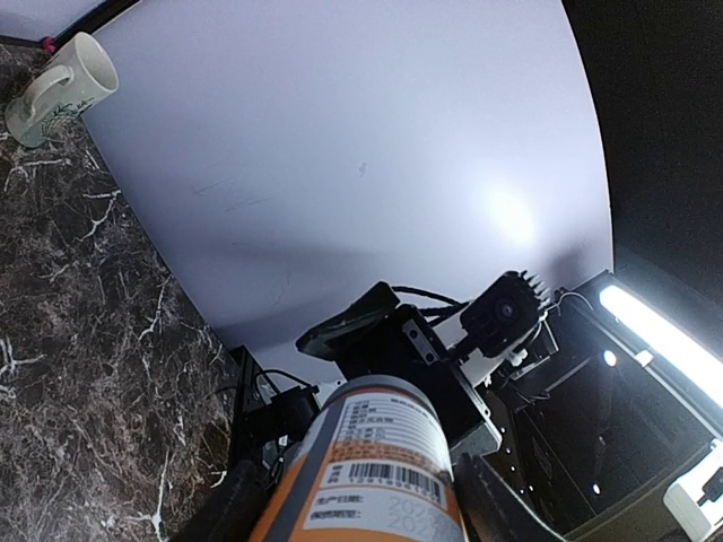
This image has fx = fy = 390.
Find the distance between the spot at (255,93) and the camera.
61.3 centimetres
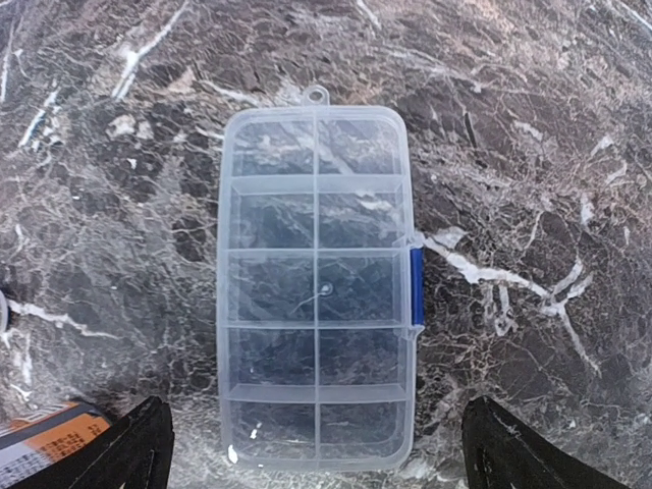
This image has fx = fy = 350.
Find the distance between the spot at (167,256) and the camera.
13.5 centimetres
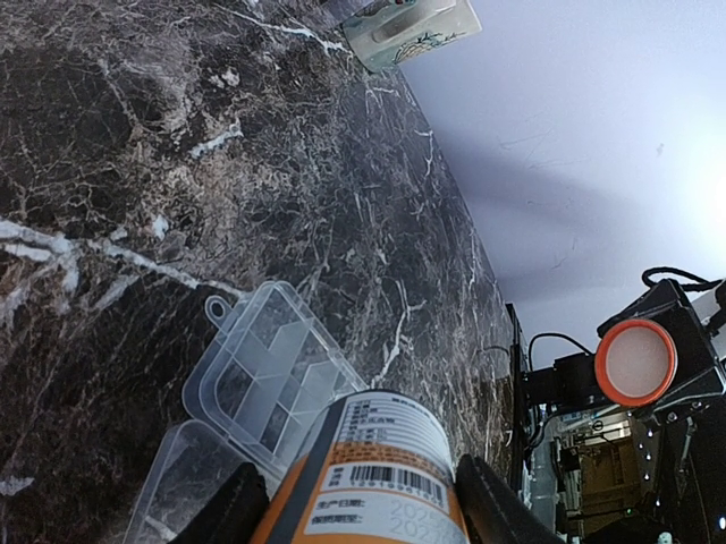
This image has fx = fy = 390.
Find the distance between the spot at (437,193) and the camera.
49.2 centimetres
